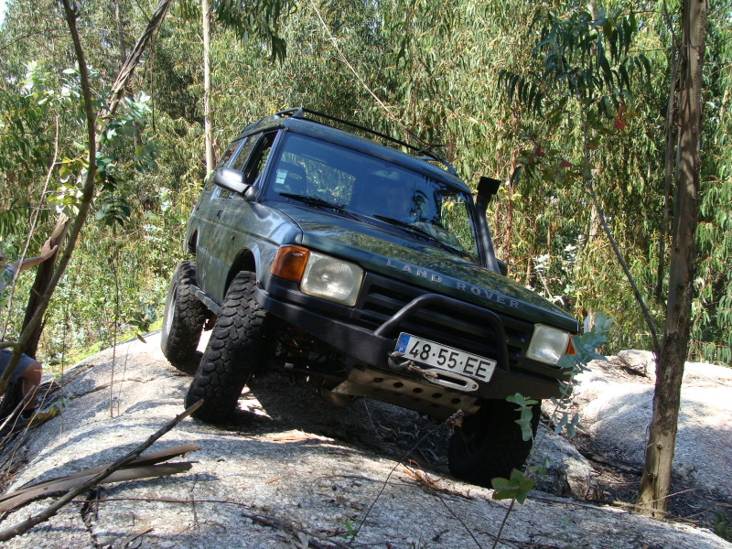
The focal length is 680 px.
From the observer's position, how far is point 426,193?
4508 mm

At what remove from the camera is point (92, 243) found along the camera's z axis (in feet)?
44.7

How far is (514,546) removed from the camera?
8.29 feet

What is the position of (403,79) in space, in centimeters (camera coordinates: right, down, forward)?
(62, -328, 1145)

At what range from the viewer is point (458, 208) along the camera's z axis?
4.80m

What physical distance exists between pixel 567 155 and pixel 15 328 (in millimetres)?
8591

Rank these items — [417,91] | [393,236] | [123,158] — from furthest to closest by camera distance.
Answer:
1. [123,158]
2. [417,91]
3. [393,236]

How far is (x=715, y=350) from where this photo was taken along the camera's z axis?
44.5 ft

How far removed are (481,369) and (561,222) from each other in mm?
9543

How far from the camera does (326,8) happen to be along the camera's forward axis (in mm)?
13742

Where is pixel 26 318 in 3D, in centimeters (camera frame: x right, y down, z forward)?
(-288, 38, 576)

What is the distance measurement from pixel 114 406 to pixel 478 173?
668cm

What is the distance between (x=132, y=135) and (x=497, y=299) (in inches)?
74.2

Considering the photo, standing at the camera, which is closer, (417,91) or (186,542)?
(186,542)

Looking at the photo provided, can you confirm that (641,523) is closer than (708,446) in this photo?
Yes

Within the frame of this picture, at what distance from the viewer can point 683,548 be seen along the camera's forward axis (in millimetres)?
2740

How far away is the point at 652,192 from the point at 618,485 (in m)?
7.75

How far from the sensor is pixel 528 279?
10148 mm

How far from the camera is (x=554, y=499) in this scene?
12.2ft

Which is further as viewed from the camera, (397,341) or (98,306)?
(98,306)

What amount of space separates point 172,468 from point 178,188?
2368 centimetres

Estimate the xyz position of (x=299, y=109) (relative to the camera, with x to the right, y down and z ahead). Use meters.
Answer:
(-0.46, -1.16, 4.77)

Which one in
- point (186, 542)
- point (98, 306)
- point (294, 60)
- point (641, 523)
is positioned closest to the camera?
point (186, 542)
